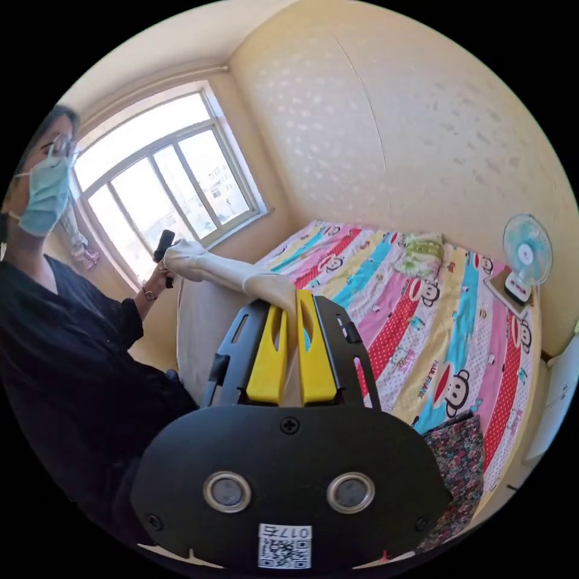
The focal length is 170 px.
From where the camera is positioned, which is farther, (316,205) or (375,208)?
(316,205)

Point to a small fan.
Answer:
(525, 253)

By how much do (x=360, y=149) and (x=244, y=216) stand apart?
1348 millimetres

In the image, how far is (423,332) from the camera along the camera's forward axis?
1.722ft

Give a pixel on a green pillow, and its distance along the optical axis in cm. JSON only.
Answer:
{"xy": [424, 250], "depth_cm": 74.3}

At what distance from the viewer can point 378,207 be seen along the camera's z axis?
102.9cm

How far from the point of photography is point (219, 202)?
1.569m

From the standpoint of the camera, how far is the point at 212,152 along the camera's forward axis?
50.86 inches

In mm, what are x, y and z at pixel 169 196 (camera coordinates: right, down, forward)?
(-1123, -920, 1217)

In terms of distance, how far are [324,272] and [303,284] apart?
149 millimetres

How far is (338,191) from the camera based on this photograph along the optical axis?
1.207 metres

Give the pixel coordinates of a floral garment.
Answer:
[458,453]

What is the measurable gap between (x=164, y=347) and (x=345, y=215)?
224.4cm

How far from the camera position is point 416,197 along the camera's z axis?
757mm

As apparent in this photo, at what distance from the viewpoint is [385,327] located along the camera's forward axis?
0.619 m

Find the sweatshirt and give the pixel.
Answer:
(230,275)

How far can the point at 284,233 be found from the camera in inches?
74.01

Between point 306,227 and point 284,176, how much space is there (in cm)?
60.8

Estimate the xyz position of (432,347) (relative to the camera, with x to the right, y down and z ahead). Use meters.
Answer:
(0.540, 0.198, 0.469)

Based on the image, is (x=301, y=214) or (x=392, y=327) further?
(x=301, y=214)

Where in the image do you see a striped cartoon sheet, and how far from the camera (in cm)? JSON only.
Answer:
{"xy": [422, 325], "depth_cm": 54.6}

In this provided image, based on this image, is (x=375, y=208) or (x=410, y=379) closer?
(x=410, y=379)

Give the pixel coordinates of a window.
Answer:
[163,187]
